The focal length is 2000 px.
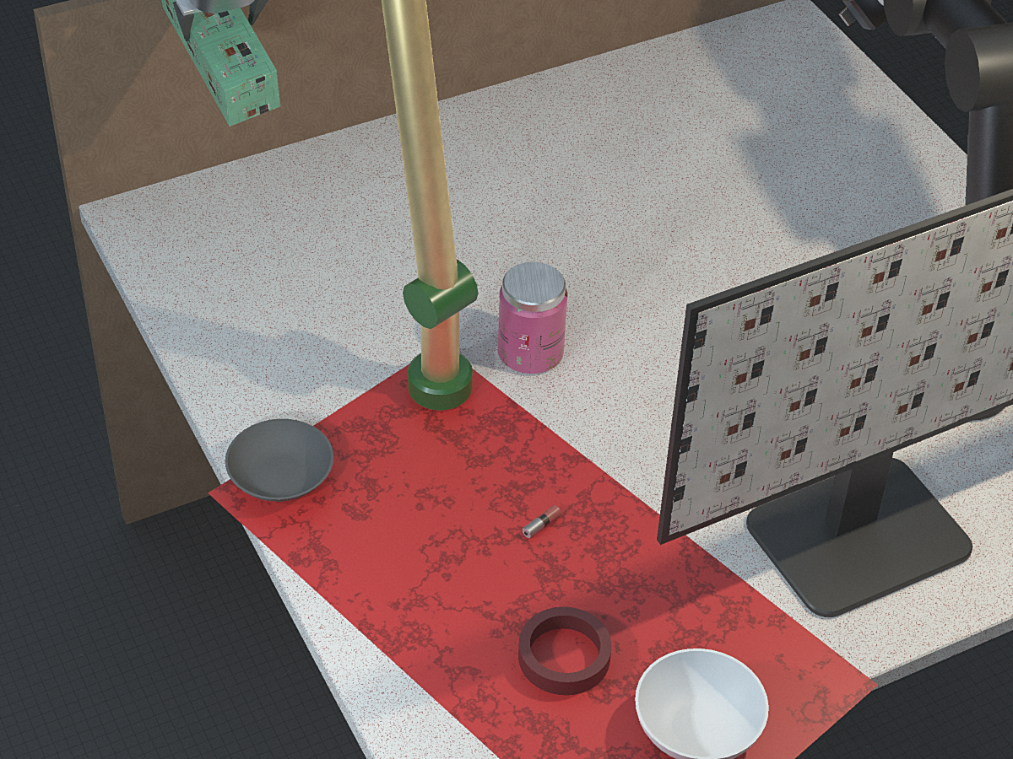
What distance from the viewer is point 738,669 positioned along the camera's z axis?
83.10 inches

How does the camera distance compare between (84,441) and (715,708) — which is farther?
(84,441)

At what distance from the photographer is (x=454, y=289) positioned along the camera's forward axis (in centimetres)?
229.5

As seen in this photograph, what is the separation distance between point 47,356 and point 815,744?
1.431 m

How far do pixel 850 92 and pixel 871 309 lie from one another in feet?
3.122

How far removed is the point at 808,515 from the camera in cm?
229.9

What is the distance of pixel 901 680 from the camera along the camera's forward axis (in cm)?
295.5

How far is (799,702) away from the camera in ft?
6.991

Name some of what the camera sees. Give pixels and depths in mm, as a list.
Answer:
- battery (541, 521): 2277 mm
- bowl (278, 460): 2344 mm

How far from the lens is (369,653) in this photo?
2.161 m

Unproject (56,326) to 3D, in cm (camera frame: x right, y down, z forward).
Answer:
(-76.9, -9.0, 341.9)

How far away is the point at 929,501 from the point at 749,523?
0.216m

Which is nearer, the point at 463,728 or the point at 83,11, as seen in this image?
the point at 463,728

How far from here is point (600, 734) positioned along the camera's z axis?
2.096 metres

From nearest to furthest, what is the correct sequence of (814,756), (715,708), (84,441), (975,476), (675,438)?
(675,438) < (715,708) < (975,476) < (814,756) < (84,441)

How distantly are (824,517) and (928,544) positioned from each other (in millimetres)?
120

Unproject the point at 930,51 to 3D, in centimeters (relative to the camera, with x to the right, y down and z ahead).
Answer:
(85.4, -66.2, 402.7)

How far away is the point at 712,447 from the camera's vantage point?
6.609ft
